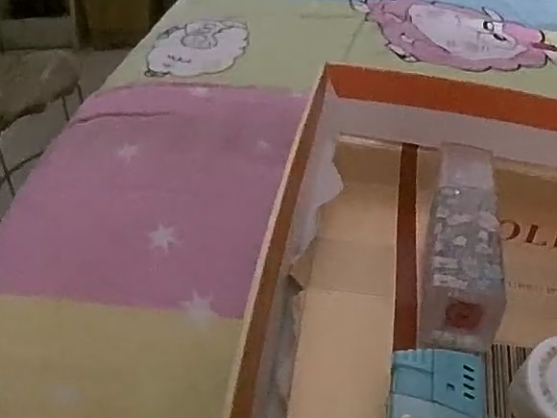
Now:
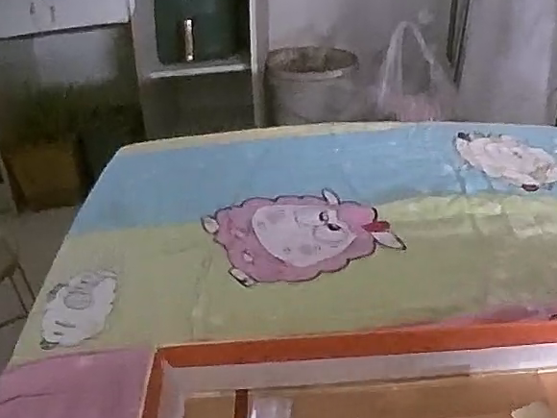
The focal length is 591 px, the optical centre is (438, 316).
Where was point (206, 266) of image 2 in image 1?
[356, 38]
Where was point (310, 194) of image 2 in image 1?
[470, 7]
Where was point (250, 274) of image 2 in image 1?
[410, 52]
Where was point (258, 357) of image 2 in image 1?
[446, 105]
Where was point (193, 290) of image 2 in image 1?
[342, 53]
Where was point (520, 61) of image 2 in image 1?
out of view
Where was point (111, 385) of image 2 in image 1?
[237, 117]
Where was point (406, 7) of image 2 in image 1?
out of view
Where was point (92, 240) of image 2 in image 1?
out of view
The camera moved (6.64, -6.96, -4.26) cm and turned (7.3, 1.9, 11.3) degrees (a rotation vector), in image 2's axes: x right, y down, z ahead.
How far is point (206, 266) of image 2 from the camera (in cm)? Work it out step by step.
Same point in image 1: (356, 38)
Lens distortion: too large to triangulate
Estimated depth ≈ 34.9 cm
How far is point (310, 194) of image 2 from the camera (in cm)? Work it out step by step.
Same point in image 1: (470, 7)
Lens distortion: too large to triangulate
Estimated depth ≈ 42.1 cm
